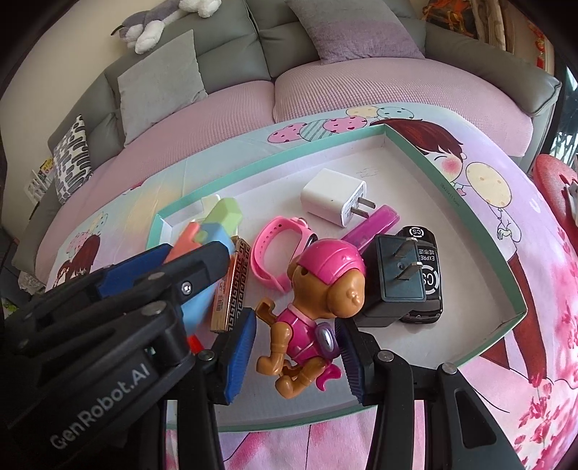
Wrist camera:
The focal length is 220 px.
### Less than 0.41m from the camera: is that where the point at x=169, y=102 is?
No

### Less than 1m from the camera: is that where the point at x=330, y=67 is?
Yes

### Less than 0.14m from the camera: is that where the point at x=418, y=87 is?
No

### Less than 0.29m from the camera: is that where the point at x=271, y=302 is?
Yes

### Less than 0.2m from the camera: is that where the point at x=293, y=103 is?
No

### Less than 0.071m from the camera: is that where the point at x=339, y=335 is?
No

